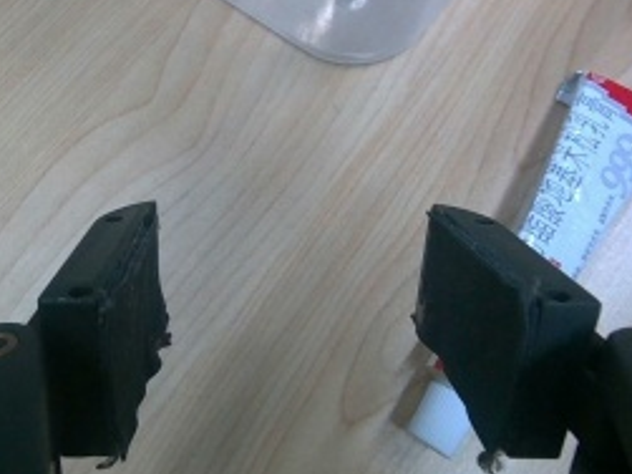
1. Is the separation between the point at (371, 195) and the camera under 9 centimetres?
No
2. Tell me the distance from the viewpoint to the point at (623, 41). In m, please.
0.199 metres
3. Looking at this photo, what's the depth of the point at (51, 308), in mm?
69 millimetres
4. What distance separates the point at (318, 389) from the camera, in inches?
6.7 inches
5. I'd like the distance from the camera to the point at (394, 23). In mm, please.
202 millimetres
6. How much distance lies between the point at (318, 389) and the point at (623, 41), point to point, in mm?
156 millimetres
